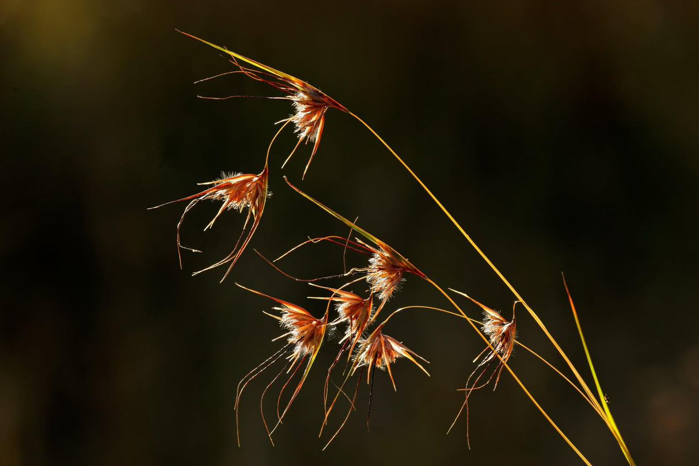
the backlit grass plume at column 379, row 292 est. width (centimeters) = 9.1
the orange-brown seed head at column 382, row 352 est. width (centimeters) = 1.9
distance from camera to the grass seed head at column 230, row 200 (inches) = 5.0
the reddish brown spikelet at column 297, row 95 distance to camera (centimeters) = 12.3
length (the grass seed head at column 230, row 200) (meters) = 0.036
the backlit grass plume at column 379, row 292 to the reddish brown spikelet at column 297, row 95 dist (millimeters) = 57
